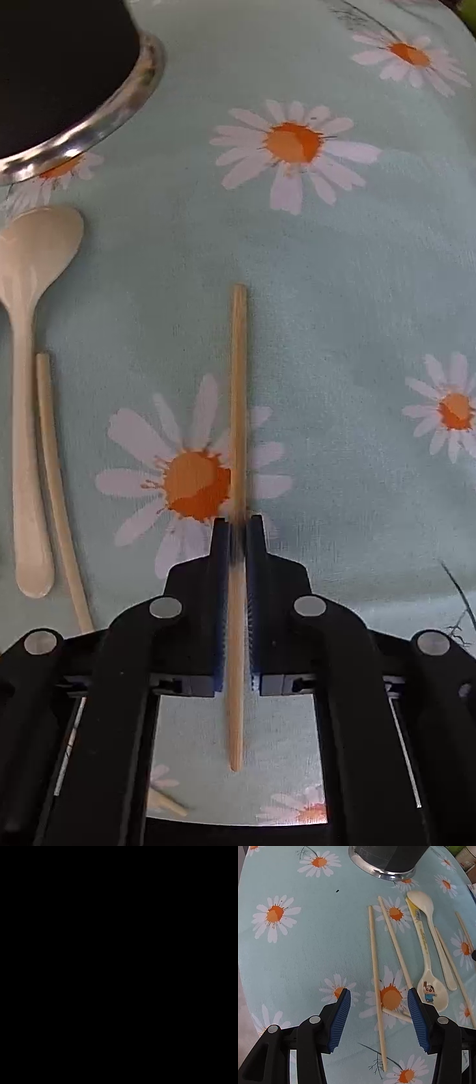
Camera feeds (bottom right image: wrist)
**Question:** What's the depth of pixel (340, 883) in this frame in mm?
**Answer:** The distance from the camera to pixel (340, 883) is 170 mm.

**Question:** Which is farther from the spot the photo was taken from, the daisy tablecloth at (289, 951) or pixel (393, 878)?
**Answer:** As for the daisy tablecloth at (289, 951) and pixel (393, 878), the farther away is pixel (393, 878).

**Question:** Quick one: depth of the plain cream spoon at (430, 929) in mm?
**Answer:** The range from the camera to the plain cream spoon at (430, 929) is 179 mm.

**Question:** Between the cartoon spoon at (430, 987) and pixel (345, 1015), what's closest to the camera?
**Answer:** The cartoon spoon at (430, 987) and pixel (345, 1015) differ in depth, and the closer of them is pixel (345, 1015).

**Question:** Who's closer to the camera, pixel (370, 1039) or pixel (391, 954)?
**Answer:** In the depth comparison of pixel (370, 1039) and pixel (391, 954), the closer one is pixel (370, 1039).

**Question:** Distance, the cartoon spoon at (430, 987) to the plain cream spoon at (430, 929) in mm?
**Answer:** The plain cream spoon at (430, 929) lies at a distance from the cartoon spoon at (430, 987) of about 78 mm.

